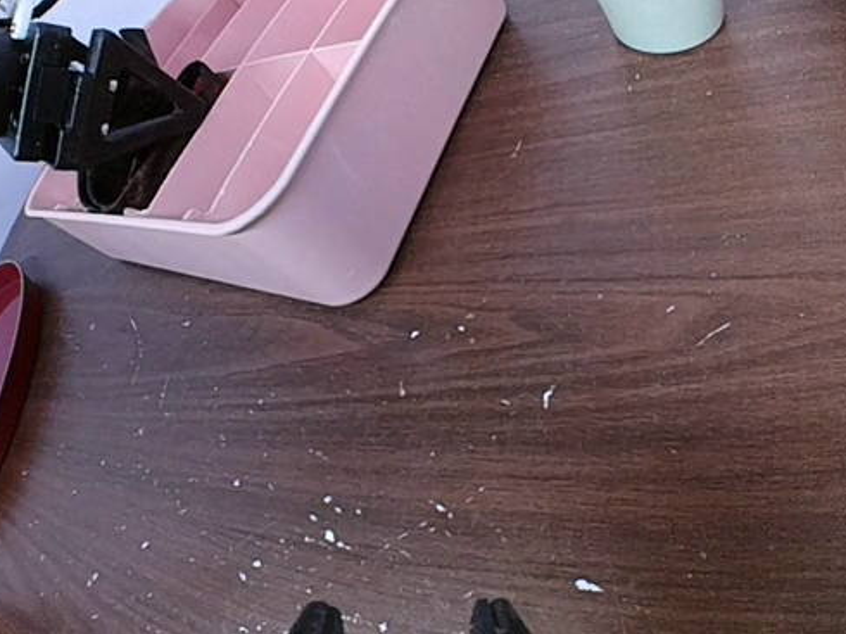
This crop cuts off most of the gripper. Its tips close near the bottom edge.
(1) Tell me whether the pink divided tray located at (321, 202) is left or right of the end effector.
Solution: left
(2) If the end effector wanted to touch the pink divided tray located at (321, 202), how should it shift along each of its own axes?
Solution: 3.0 cm to the left, 3.9 cm up, 15.3 cm forward
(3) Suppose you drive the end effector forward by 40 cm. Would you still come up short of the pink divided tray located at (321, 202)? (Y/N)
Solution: N
